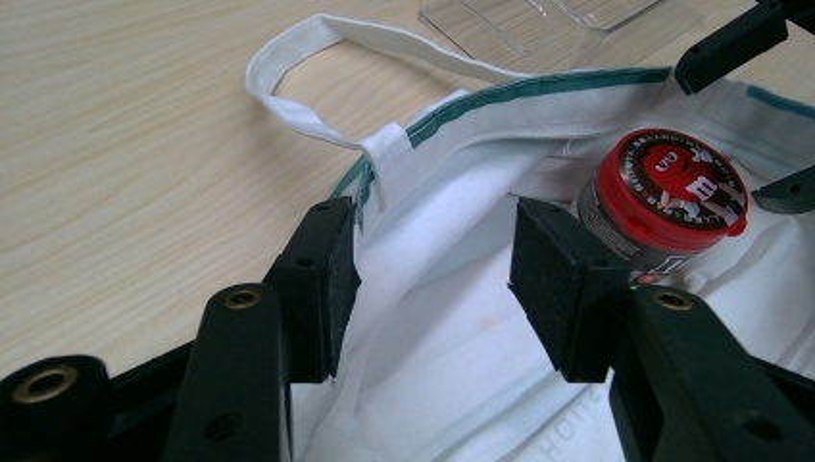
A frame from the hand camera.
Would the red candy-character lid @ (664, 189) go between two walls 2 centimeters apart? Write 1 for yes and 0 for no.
0
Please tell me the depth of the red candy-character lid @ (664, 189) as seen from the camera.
19.0 centimeters
